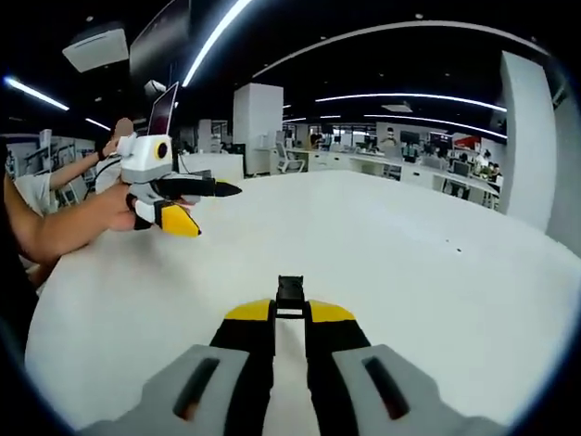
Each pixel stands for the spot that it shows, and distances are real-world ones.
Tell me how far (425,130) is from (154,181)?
612.0 cm

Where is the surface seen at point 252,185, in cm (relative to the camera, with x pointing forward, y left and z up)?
(62.9, 12.6, 10.6)

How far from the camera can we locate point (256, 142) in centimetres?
471.4

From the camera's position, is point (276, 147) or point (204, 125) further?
point (204, 125)

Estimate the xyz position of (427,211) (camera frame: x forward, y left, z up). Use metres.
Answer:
(0.440, -0.379, 0.018)

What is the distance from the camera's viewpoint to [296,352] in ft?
0.374

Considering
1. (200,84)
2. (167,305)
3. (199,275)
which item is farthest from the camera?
(200,84)

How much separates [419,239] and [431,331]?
20.3 cm

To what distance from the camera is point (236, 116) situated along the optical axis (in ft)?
15.832

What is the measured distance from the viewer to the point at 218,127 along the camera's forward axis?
5203 mm

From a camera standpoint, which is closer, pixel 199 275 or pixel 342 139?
pixel 199 275

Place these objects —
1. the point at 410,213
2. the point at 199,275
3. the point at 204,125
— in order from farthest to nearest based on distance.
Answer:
the point at 204,125, the point at 410,213, the point at 199,275

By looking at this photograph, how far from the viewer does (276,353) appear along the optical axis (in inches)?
4.41

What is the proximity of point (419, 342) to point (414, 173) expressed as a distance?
2.352 metres

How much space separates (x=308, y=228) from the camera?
32.0 cm

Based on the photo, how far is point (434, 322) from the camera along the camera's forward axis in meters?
0.121

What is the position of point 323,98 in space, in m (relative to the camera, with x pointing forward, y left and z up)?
(4.807, -0.969, 3.444)

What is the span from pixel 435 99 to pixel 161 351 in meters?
5.587

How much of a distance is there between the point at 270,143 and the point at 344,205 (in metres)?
4.167

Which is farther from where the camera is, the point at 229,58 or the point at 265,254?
the point at 229,58

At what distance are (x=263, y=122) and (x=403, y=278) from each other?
17.226ft

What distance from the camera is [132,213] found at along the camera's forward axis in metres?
0.221

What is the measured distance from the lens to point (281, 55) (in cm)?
282.0
